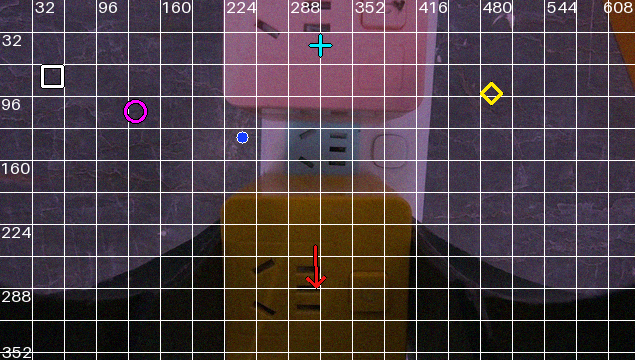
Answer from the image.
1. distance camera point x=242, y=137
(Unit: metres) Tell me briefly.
It's 0.194 m away.
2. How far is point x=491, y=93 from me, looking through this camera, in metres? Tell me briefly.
Close to 0.188 m.
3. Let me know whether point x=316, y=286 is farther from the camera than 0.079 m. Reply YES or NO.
YES
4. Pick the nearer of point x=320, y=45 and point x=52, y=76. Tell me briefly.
It's point x=320, y=45.
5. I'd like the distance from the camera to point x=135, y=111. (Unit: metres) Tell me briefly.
I'd estimate 0.193 m.
